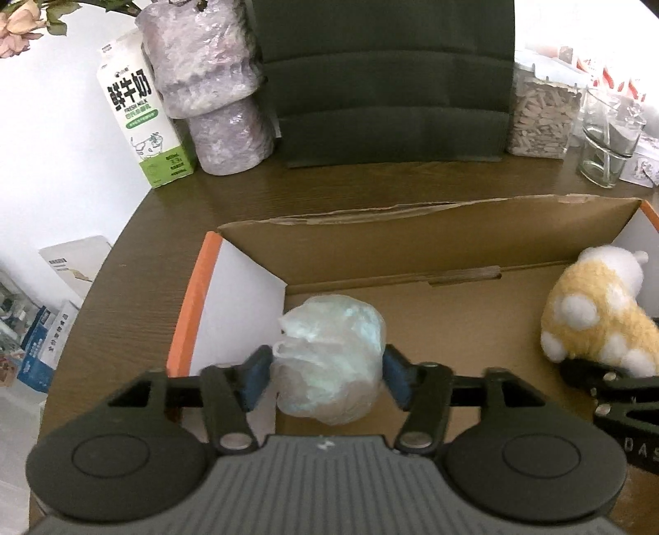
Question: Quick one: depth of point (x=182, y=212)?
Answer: 33.0 cm

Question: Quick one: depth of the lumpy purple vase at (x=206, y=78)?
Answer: 25.4 cm

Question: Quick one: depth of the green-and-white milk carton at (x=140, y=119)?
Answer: 30.7 cm

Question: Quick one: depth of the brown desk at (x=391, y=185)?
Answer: 29.9 cm

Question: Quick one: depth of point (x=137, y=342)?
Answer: 22.3 cm

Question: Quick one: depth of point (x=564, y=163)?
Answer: 28.9 cm

